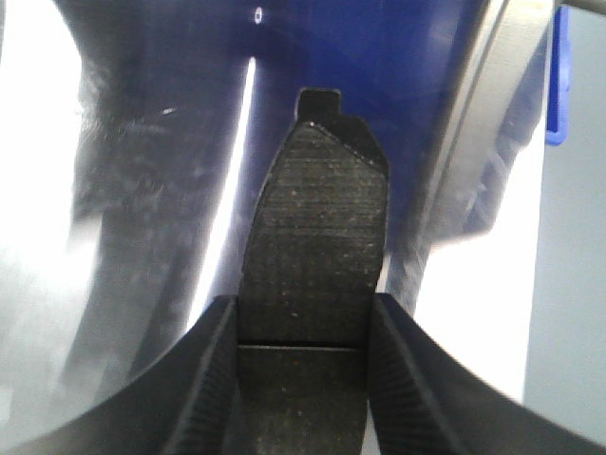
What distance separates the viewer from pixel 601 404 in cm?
80.1

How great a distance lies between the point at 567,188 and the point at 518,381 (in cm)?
108.4

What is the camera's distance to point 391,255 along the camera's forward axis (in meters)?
0.310

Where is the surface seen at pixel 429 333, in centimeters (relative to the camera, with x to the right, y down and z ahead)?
(7.6, 6.4, 28.7)

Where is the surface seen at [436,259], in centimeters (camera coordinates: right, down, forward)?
(8.6, 2.1, 30.6)

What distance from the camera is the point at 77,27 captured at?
0.392 m

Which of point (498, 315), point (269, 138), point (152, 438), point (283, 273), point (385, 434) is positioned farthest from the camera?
point (269, 138)

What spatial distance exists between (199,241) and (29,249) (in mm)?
113

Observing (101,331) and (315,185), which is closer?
(315,185)

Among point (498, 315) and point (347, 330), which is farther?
point (498, 315)

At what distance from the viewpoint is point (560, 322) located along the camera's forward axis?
110.8cm

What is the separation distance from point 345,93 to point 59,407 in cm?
28.3

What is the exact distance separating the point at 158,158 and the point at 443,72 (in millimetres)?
227

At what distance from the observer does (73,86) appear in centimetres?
36.8

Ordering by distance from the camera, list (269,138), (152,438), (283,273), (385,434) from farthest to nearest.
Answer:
1. (269,138)
2. (283,273)
3. (385,434)
4. (152,438)

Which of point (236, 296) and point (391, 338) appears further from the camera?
point (236, 296)

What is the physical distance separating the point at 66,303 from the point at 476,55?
0.347 m

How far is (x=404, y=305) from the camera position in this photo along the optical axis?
0.296 meters

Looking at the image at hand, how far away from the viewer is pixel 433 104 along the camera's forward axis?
0.353 m

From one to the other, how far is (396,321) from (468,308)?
0.201 m

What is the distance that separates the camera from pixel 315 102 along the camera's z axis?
0.120 meters

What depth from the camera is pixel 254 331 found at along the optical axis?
12.5 cm

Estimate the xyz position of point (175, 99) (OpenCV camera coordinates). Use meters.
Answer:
(-0.099, -0.099, 0.361)
